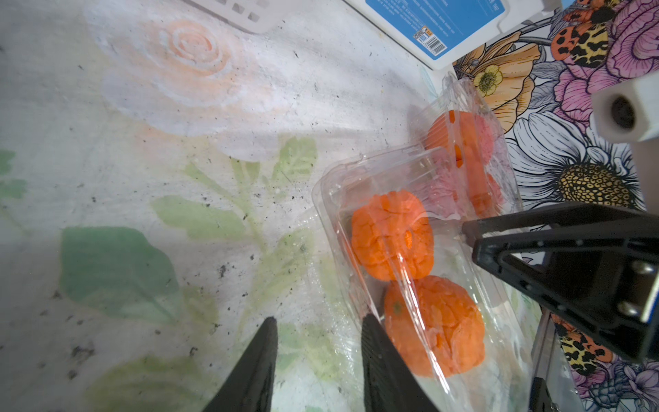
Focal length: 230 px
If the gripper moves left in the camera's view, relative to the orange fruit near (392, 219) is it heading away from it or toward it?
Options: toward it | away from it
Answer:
away from it
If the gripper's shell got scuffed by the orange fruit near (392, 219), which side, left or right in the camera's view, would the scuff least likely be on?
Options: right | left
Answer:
left
